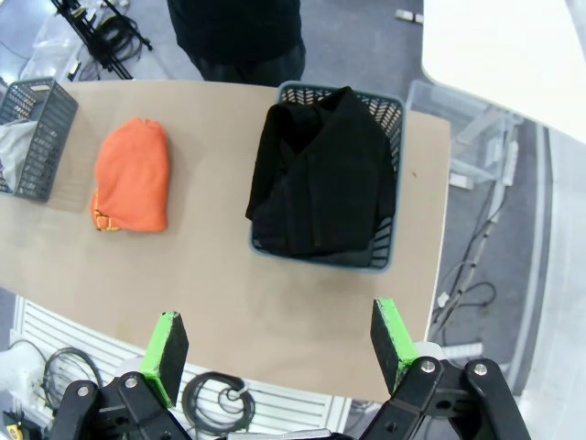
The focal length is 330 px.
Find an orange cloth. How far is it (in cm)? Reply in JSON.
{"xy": [129, 201], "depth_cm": 60.8}
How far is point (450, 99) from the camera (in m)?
1.434
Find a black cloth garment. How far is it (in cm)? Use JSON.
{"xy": [322, 192], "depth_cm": 44.9}
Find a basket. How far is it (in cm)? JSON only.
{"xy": [56, 116], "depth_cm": 63.5}
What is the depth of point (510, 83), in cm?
66.1
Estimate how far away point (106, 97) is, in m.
0.707
